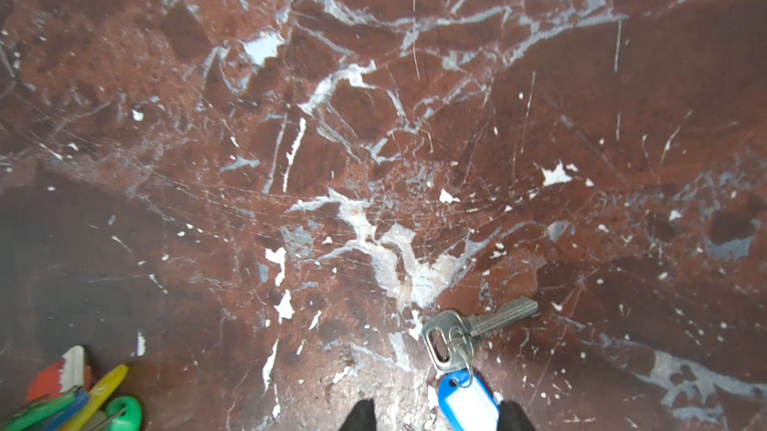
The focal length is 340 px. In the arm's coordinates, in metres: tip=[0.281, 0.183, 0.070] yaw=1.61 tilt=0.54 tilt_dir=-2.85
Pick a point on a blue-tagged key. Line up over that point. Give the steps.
Blue-tagged key: at (470, 417)
Spot straight below the gripper: (448, 348)
Error right in the image: about 0.010 m
Error up in the image: about -0.028 m
Image right, in the arm's axes = (cos(yaw), sin(yaw)) = (cos(1.61), sin(1.61)) = (-0.039, 0.999)
Image up, in the arm's axes = (-sin(yaw), cos(yaw)) = (-0.999, -0.039)
Move = error right * image right + error up * image up = 0.010 * (-0.039, 0.999) + (-0.028) * (-0.999, -0.039) = (0.028, 0.011) m
New position = tip + move = (0.281, 0.183) + (0.028, 0.011) = (0.309, 0.194) m
Distance to move = sqrt(0.028^2 + 0.011^2) = 0.030 m
Lined up already (within 0.02 m)? 0.030 >= 0.02, so no
